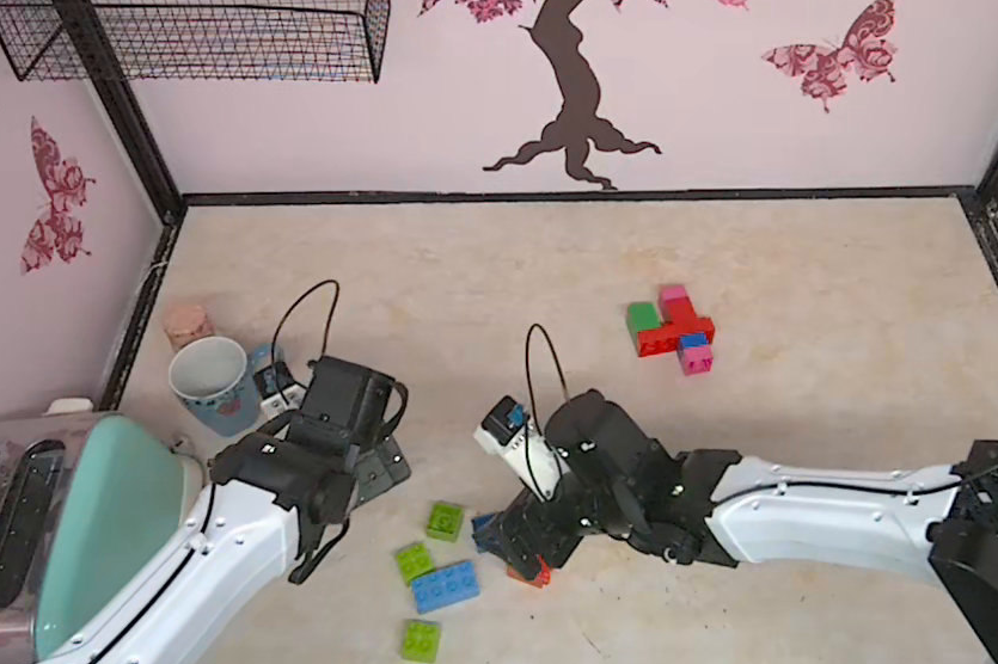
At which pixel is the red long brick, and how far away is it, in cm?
(651, 342), 105.6 cm
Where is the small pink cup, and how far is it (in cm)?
(184, 324), 95.6 cm
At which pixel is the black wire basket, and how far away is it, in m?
(81, 10), 1.000 m
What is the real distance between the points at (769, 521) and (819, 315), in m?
0.57
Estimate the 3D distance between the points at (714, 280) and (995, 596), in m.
0.71
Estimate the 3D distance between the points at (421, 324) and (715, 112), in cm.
49.5
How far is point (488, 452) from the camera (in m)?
0.78
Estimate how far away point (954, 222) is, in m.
1.21
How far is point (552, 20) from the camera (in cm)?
107.5
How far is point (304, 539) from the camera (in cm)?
58.7
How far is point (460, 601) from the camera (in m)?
0.87
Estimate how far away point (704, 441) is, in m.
0.99
